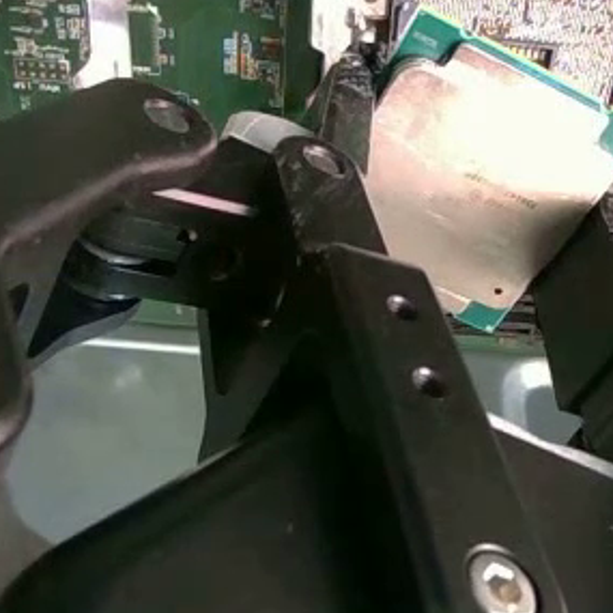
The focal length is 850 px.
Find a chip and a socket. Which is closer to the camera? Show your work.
Chip: at (482, 183), depth ≈ 14.5 cm
Socket: at (534, 31), depth ≈ 20.0 cm
Depths: 14.5 < 20.0
Closer to the camera: chip
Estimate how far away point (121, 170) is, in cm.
9.5
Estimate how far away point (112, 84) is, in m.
0.106
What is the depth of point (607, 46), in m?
0.203
